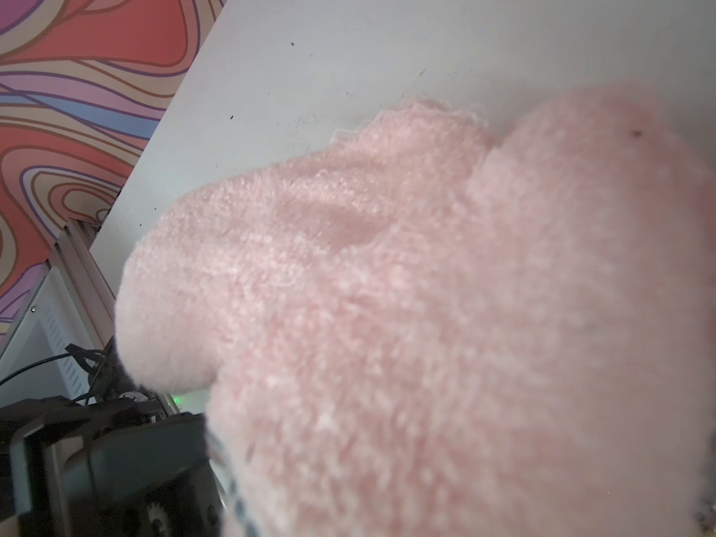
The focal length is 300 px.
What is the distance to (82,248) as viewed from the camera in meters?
0.383

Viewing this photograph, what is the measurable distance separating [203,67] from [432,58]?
0.276m

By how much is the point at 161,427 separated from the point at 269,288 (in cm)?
6.9

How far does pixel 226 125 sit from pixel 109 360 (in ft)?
0.926

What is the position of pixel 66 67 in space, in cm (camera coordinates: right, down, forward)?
(-34.9, -22.5, 32.2)

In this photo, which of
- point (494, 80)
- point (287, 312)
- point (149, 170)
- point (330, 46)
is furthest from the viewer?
point (149, 170)

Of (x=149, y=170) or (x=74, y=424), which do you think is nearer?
(x=74, y=424)

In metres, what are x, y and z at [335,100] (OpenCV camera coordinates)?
(-0.023, -0.145, 0.278)

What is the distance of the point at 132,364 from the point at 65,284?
44.6cm

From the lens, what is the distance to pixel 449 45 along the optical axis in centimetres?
24.9

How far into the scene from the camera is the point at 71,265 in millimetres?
383

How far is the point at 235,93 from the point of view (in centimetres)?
32.4

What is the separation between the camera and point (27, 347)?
38.8 cm

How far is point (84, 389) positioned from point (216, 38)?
0.429m

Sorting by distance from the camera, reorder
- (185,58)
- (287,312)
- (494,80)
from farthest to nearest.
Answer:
(185,58)
(494,80)
(287,312)

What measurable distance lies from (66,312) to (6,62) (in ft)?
0.916

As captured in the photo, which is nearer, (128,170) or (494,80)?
(494,80)

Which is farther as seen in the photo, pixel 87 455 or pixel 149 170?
pixel 149 170

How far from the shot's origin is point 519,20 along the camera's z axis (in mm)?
235

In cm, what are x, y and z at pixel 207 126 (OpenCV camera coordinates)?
(-17.5, -15.4, 33.1)

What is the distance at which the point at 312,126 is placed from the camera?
283mm

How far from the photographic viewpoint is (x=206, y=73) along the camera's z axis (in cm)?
34.5

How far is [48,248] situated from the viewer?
0.403 metres
